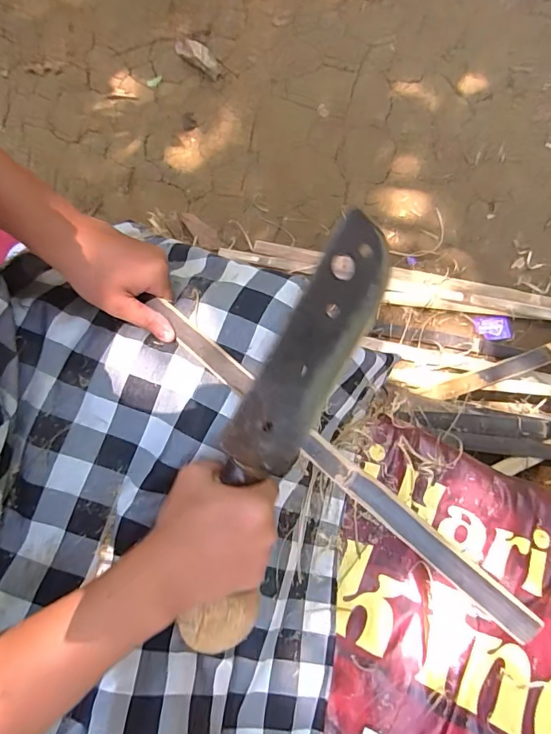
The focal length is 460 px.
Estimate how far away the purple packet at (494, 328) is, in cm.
111.0
